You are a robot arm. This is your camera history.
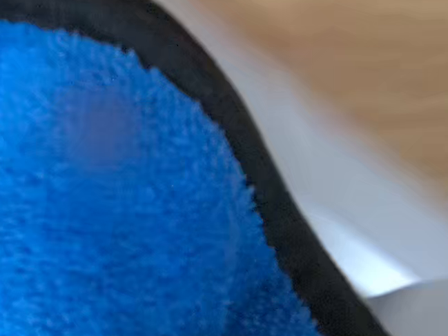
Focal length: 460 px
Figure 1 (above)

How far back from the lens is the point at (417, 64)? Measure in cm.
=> 14.8 cm
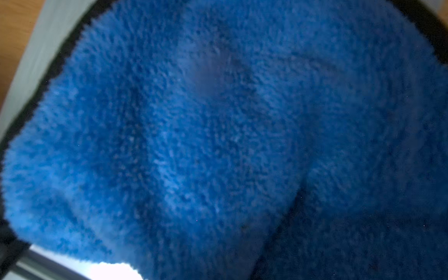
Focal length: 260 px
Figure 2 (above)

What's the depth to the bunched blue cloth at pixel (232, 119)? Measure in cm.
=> 8.1 cm
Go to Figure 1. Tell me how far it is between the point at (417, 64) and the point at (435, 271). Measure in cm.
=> 5.1 cm
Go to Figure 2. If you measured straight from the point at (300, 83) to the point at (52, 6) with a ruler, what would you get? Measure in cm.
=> 10.9 cm
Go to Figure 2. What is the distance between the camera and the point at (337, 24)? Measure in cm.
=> 9.2 cm
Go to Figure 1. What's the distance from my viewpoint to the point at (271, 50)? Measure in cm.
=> 13.5 cm
